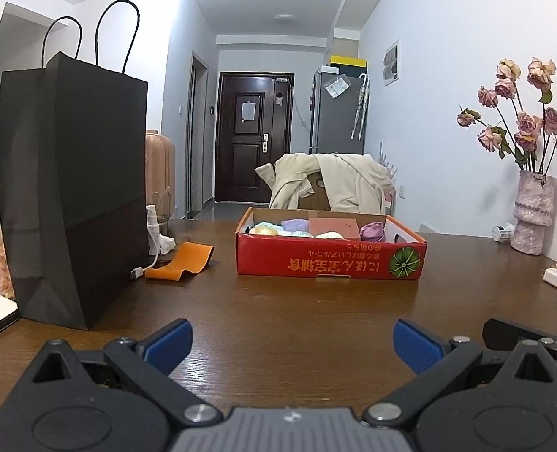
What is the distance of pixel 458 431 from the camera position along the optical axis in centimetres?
4.4

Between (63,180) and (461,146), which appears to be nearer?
(63,180)

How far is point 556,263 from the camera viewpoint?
62.4 centimetres

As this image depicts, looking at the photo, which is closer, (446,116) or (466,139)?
(466,139)

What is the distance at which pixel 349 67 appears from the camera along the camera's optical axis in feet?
9.882

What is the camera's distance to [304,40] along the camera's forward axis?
4123mm

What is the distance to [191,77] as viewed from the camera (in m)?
3.453

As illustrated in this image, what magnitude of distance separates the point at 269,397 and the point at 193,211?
13.399 ft

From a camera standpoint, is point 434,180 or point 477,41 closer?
point 477,41

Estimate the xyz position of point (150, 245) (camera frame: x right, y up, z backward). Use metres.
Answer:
(-0.243, -0.034, -0.565)

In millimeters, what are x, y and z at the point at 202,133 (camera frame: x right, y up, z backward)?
(-1065, 1282, -4172)

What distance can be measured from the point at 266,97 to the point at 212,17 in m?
1.599

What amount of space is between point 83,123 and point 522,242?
1035 millimetres

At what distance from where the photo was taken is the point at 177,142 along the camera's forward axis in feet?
10.584

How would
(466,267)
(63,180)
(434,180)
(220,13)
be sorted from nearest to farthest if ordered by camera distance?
1. (63,180)
2. (466,267)
3. (434,180)
4. (220,13)

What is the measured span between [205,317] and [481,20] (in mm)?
1522

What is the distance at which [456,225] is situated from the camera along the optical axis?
1.317m

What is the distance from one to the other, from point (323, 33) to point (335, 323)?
459.6 cm

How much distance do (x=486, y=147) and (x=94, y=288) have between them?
0.970m

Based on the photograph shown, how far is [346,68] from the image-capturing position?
3.014 m

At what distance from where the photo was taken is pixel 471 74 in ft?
3.653

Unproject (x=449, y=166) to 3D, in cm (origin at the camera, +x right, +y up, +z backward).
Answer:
(85.0, 31.2, -139.9)

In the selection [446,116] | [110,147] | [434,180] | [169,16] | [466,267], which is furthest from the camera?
[169,16]
